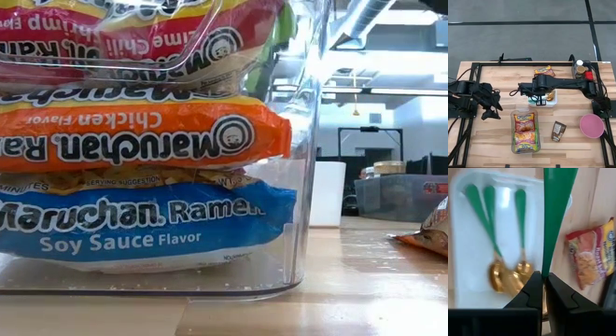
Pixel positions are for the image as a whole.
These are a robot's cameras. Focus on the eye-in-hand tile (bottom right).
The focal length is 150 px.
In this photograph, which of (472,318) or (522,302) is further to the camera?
(522,302)

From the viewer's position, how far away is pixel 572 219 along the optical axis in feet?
0.981

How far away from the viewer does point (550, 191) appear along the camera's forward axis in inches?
2.93

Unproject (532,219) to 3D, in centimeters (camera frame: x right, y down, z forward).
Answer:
(0.1, -5.5, 26.0)

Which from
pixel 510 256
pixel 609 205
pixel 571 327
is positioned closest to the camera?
pixel 571 327

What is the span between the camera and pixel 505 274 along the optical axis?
25.5cm

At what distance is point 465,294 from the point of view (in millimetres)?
264

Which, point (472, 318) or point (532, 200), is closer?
point (472, 318)

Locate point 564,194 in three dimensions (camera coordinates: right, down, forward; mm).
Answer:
(16, -29, 76)

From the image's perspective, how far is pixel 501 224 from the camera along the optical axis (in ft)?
0.800

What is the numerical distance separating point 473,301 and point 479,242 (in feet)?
0.346

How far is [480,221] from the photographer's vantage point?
0.759 ft

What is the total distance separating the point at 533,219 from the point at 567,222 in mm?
78

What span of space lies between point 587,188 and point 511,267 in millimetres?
206

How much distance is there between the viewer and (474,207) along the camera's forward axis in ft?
0.721

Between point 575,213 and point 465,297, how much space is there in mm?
258

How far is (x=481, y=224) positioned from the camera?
234mm
